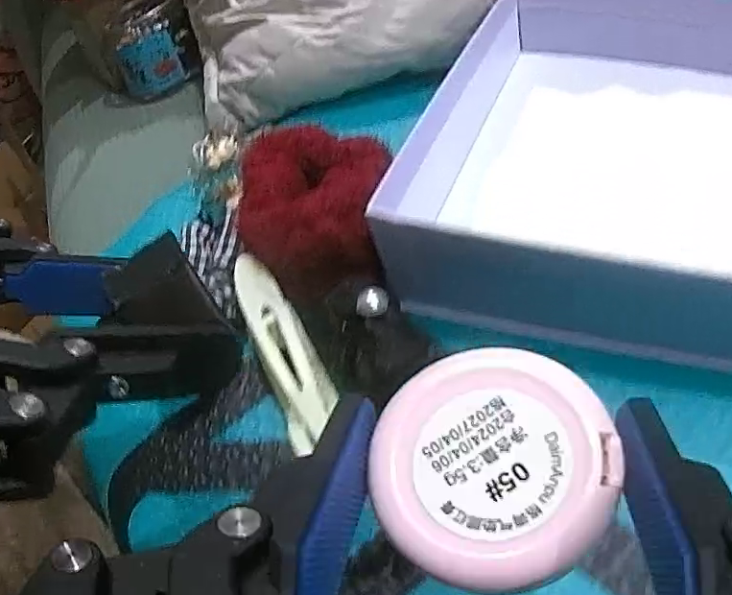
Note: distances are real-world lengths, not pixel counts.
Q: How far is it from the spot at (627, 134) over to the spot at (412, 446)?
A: 26.0 centimetres
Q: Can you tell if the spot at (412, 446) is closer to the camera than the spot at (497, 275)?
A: yep
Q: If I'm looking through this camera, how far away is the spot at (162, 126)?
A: 45.8 centimetres
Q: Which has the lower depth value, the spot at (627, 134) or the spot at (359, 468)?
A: the spot at (359, 468)
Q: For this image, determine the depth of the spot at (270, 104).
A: 38.2 centimetres
